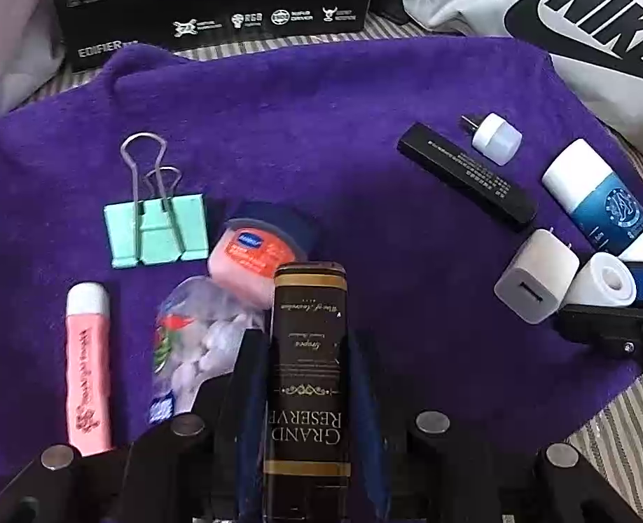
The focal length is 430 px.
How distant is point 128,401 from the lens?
14.3cm

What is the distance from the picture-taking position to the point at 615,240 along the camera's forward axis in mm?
182

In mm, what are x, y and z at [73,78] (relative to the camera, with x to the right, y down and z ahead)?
(-162, -118, 228)

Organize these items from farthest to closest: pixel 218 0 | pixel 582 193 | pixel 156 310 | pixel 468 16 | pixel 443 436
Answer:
pixel 468 16
pixel 218 0
pixel 582 193
pixel 156 310
pixel 443 436

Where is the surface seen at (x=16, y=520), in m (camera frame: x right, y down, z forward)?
(-0.051, 0.046, 0.049)

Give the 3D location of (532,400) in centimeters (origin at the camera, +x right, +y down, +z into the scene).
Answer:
(9.0, 6.0, 16.1)

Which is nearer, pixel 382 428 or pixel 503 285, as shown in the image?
pixel 382 428

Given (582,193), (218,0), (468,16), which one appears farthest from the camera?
(468,16)

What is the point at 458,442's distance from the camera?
0.075m

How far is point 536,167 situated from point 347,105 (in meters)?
0.118

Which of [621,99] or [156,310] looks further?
[621,99]

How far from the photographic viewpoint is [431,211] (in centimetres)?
20.2

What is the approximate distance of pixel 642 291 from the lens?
162 millimetres

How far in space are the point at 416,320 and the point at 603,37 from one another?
0.224m

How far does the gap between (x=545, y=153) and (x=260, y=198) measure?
17.7 cm

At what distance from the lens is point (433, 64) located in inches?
9.07

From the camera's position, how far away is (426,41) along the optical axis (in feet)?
0.732

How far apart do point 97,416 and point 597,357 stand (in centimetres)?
21.4

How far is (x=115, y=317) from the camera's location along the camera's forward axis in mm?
158

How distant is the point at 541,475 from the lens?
67 mm

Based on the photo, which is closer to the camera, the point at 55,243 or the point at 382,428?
the point at 382,428

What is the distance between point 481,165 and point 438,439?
0.165 meters

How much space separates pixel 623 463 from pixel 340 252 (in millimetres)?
176
